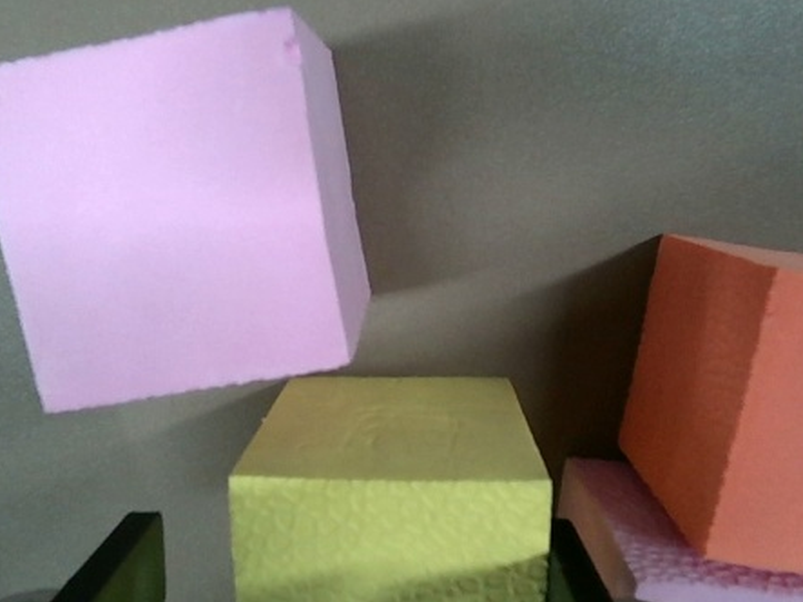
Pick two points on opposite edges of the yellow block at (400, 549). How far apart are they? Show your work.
Real size ~ 5.9 cm
Endpoints: (232, 549), (550, 549)
Size in pixels = 550 - 232 = 318 px
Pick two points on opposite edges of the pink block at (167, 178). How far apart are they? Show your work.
Real size ~ 6.2 cm
Endpoints: (137, 36), (212, 386)
Size in pixels = sqrt((212 - 137)**2 + (386 - 36)**2) = 358 px
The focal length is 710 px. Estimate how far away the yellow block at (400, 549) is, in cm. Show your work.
Depth = focal length * real size / size in pixels = 710 * 5.9 / 318 = 13.2 cm
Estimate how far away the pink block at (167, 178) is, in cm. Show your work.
Depth = focal length * real size / size in pixels = 710 * 6.2 / 358 = 12.3 cm
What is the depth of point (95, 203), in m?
0.12
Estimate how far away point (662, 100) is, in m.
0.18
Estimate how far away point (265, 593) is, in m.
0.13
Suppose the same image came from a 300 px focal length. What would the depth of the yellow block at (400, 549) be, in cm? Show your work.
Depth = focal length * real size / size in pixels = 300 * 5.9 / 318 = 5.6 cm
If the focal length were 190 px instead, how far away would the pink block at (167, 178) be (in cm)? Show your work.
Depth = focal length * real size / size in pixels = 190 * 6.2 / 358 = 3.3 cm
